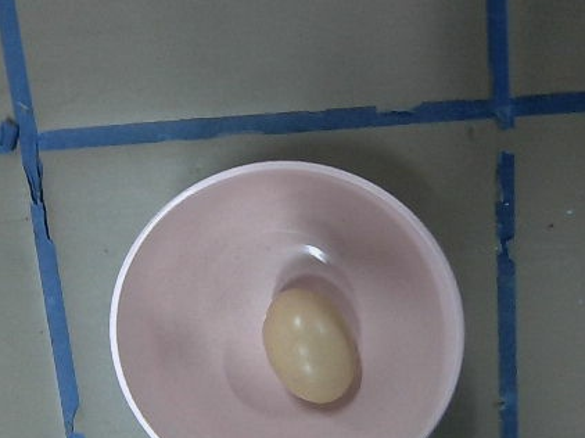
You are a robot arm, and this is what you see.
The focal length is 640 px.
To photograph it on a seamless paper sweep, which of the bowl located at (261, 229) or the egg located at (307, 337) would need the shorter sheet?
the egg

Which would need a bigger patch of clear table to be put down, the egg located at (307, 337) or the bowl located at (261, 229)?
the bowl

